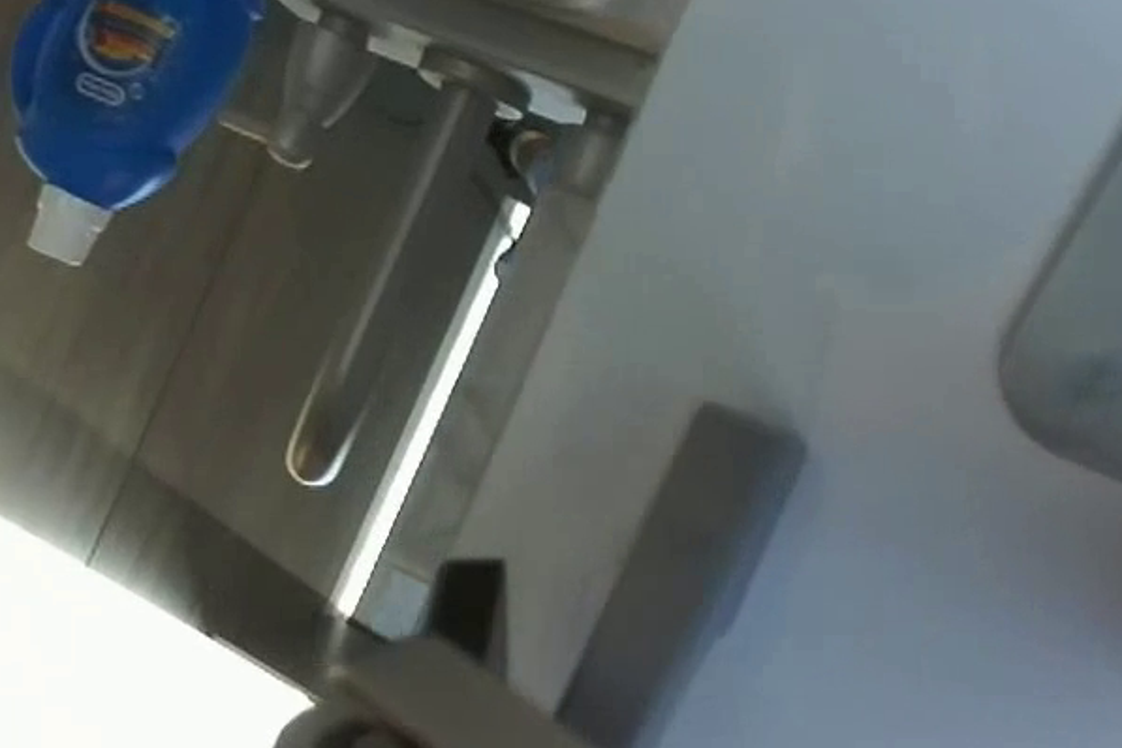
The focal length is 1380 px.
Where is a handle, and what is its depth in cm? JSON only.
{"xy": [688, 579], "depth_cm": 15.1}
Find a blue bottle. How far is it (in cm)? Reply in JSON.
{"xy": [134, 51], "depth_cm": 49.6}
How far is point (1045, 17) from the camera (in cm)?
16.4
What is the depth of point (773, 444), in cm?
15.8
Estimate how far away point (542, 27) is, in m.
0.43
